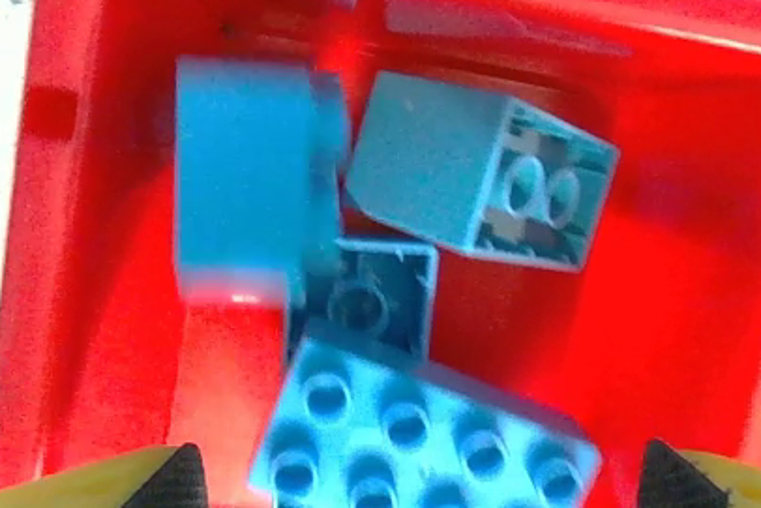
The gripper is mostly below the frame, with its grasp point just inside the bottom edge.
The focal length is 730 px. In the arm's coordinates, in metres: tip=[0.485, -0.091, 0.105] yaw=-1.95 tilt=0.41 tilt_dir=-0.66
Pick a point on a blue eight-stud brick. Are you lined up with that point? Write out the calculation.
Blue eight-stud brick: pixel (424, 469)
Going straight down, the gripper lands at: (397, 381)
Offset right in the image ≈ 0.005 m
Offset up in the image ≈ -0.017 m
Image right, in the arm's axes = (cos(yaw), sin(yaw)) = (cos(-1.95), sin(-1.95)) = (-0.370, -0.929)
Image up, in the arm's axes = (-sin(yaw), cos(yaw)) = (0.929, -0.370)
Move = offset right · image right + offset up · image up = 0.005 · (-0.370, -0.929) + (-0.017) · (0.929, -0.370) = (-0.018, 0.002) m
Target = tip + move = (0.485, -0.091) + (-0.018, 0.002) = (0.467, -0.089) m
Length of the move = √((-0.018)² + 0.002²) = 0.018 m
Lined up (within 0.02 m)? 0.018 < 0.02, so yes
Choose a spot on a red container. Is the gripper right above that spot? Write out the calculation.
Red container: pixel (98, 145)
Going straight down, the gripper lands at: (397, 381)
Offset right in the image ≈ -0.044 m
Offset up in the image ≈ 0.044 m
Image right, in the arm's axes = (cos(yaw), sin(yaw)) = (cos(-1.95), sin(-1.95)) = (-0.370, -0.929)
Image up, in the arm's axes = (-sin(yaw), cos(yaw)) = (0.929, -0.370)
Move = offset right · image right + offset up · image up = -0.044 · (-0.370, -0.929) + 0.044 · (0.929, -0.370) = (0.057, 0.025) m
Target = tip + move = (0.485, -0.091) + (0.057, 0.025) = (0.542, -0.066) m
Length of the move = √(0.057² + 0.025²) = 0.062 m
Lined up (within 0.02 m)? 0.062 ≥ 0.02, so no
